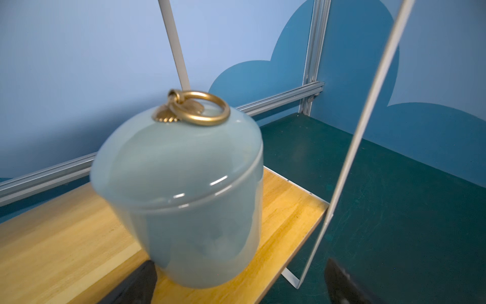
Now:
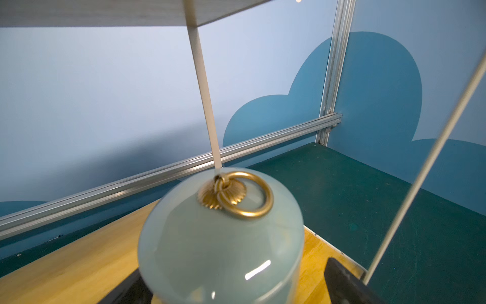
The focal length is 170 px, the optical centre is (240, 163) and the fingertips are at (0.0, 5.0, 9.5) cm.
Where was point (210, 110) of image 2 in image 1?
[184, 70]
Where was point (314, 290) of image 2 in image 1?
[283, 223]
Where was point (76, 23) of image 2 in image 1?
out of view
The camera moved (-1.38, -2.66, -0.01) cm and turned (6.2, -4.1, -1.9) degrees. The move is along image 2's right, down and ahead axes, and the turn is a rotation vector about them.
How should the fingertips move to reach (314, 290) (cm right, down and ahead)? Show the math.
Match in image 1: (283, 223)
Lens distortion: small, but non-square pixels can throw off triangulation
Depth by eye ≈ 12.3 cm
Right of the camera ≈ 5.4 cm
Down from the camera ≈ 8.6 cm
From the fingertips = (right, down, depth) - fingertips = (5.4, 8.6, 12.3) - (0.0, 5.0, 9.5) = (5.4, 3.6, 2.8) cm
Between the fingers? no
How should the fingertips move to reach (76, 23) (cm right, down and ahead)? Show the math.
Match in image 1: out of view, so can't triangulate
Depth by eye ≈ 12.0 cm
Right of the camera ≈ -11.5 cm
Down from the camera ≈ -9.2 cm
From the fingertips = (right, down, depth) - fingertips = (-11.5, -9.2, 12.0) - (0.0, 5.0, 9.5) = (-11.5, -14.2, 2.5) cm
Between the fingers? no
